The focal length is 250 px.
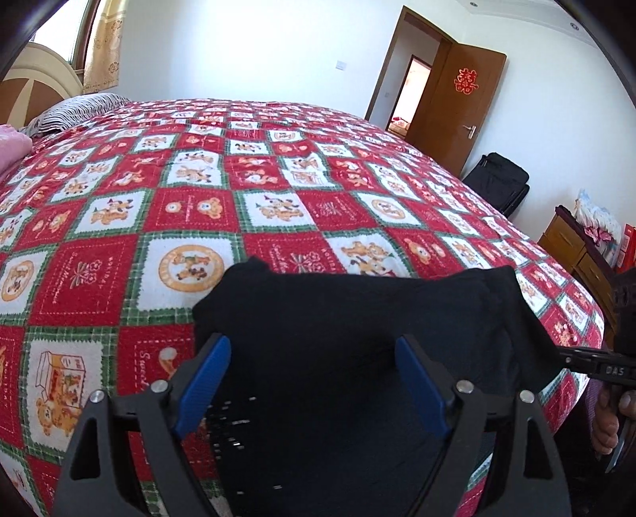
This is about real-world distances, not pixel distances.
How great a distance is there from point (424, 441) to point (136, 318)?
7.50 inches

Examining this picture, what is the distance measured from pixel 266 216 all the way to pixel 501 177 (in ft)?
7.835

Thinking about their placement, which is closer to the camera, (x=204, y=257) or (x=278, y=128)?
(x=204, y=257)

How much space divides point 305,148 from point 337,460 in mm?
514

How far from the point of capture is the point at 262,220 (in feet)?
0.810

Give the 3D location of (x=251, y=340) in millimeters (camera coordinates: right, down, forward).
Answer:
(-32, 37, 126)

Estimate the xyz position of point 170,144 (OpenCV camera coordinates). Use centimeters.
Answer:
(-25.6, -23.3, 34.9)

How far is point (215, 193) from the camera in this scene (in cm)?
26.2

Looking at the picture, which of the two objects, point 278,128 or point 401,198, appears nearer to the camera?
point 401,198

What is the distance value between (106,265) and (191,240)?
0.259 feet

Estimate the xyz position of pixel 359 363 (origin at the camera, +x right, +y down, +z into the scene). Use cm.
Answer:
(2.7, 5.0, 12.4)

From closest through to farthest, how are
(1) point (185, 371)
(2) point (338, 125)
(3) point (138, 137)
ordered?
(1) point (185, 371), (3) point (138, 137), (2) point (338, 125)

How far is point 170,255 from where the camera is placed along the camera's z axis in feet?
0.563

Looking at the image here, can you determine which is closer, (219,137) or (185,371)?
(185,371)

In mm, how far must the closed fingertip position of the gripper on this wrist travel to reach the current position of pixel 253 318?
33

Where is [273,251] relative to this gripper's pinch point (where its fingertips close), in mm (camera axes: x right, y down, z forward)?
(-33, -52, 84)

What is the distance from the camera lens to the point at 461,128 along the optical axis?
186.9 cm

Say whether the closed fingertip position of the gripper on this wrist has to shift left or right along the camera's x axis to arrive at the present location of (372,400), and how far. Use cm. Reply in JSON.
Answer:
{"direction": "right", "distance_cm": 3.3}

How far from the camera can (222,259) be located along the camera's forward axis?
7.42 inches

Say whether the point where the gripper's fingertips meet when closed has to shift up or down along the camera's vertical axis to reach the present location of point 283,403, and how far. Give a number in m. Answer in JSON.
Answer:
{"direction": "down", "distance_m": 0.031}

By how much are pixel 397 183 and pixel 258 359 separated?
0.454 meters

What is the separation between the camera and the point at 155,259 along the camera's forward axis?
163mm

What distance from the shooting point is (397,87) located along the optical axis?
3217 mm

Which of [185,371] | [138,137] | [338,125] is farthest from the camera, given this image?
[338,125]

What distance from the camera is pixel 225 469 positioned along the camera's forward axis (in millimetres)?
82

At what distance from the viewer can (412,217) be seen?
13.35 inches

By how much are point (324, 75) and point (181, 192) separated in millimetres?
2307
